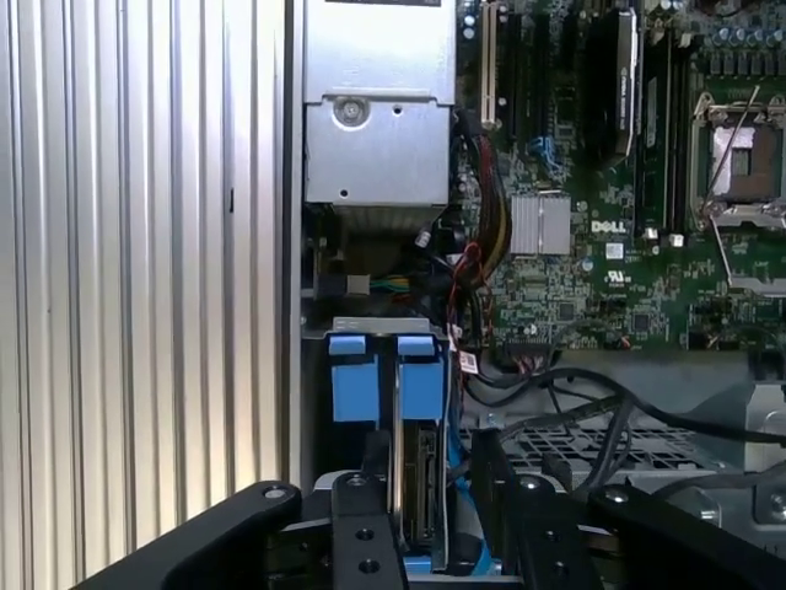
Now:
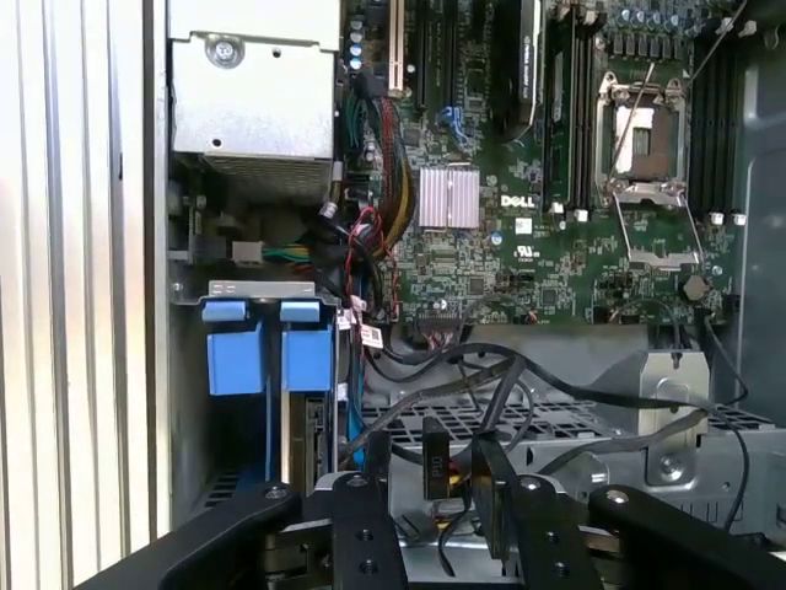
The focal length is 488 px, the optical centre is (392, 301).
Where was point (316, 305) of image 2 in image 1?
[430, 339]
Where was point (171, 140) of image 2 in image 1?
[304, 192]
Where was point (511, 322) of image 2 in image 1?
[602, 347]
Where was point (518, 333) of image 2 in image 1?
[608, 358]
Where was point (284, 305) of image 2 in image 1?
[400, 339]
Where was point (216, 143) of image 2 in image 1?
[344, 193]
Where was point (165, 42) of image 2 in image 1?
[301, 106]
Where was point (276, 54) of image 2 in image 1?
[397, 111]
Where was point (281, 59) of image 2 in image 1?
[401, 115]
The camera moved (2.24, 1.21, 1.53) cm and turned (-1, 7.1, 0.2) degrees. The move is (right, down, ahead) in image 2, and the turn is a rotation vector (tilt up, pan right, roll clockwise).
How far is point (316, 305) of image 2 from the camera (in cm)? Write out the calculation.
In image 1: (430, 339)
Lens distortion: small
Corrected for the turn = (430, 339) rotated by (1, -7.1, -0.2) degrees = (370, 330)
Disparity in x = 370 - 316 = 54 px
Pixels from centre = 370 - 392 = -22 px
Depth = (focal length * move right - pixels from centre * move ahead) / disparity = (488 * 2.24 - (-22) * 1.53) / 54 = (1093.12 - (-33.66)) / 54 = 1126.78 / 54 = 20.9 cm
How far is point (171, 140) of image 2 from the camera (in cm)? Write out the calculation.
In image 1: (304, 192)
Lens distortion: small
Corrected for the turn = (304, 192) rotated by (1, -7.1, -0.2) degrees = (239, 180)
Disparity in x = 239 - 171 = 68 px
Pixels from centre = 239 - 392 = -153 px
Depth = (focal length * move right - pixels from centre * move ahead) / disparity = (488 * 2.24 - (-153) * 1.53) / 68 = (1093.12 - (-234.09)) / 68 = 1327.21 / 68 = 19.5 cm
